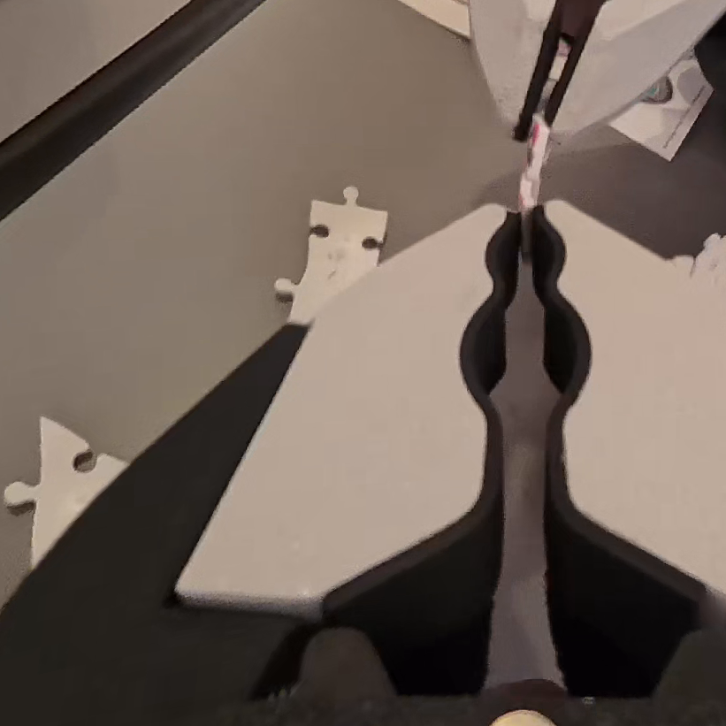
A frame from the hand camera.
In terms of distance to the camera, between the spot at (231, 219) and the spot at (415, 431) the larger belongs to the spot at (231, 219).
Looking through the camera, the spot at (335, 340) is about 0.096 m away.
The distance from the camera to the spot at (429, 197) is 0.286 m.
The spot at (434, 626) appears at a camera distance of 0.077 m.
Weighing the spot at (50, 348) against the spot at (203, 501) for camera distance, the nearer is the spot at (203, 501).
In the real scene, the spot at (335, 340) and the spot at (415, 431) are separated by 0.020 m, point to point.
